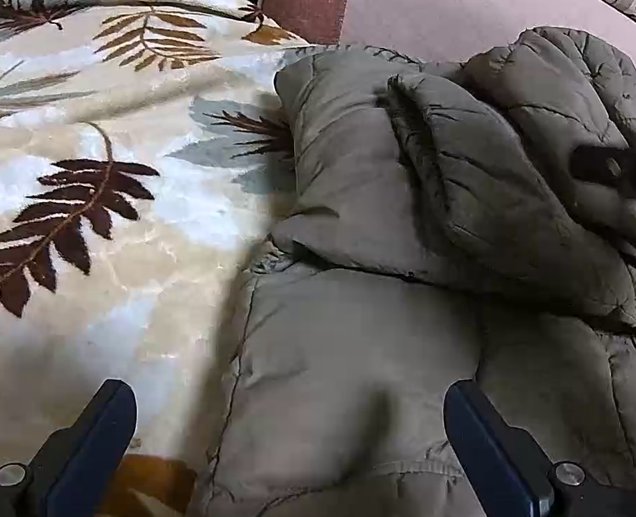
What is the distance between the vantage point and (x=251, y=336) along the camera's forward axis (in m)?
0.152

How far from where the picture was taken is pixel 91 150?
0.726 ft

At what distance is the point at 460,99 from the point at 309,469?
7.64 inches

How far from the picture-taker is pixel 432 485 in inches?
5.11

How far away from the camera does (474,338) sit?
179 mm

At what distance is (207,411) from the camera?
160mm

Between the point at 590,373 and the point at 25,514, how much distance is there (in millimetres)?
235

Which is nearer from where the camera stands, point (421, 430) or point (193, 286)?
point (421, 430)

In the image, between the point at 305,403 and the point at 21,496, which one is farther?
the point at 305,403

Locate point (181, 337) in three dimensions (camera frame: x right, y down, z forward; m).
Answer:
(-0.059, 0.034, 0.176)

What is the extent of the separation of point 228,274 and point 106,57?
0.258m

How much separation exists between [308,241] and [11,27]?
1.355ft

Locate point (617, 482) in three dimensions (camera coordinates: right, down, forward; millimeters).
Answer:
(141, 101, 142)

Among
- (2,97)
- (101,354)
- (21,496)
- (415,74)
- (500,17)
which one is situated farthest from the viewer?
(500,17)

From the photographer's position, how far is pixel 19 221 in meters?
0.179

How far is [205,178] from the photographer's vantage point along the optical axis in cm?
24.0

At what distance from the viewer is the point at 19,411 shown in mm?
130

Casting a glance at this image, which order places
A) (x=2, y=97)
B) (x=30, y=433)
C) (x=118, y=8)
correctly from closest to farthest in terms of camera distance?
(x=30, y=433) → (x=2, y=97) → (x=118, y=8)

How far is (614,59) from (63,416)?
16.62 inches

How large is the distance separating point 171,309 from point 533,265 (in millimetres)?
167

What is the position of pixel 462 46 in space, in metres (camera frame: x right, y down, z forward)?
(0.184, -0.264, 0.468)

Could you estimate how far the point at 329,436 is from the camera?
0.431ft

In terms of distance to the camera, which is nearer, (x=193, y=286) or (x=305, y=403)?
(x=305, y=403)
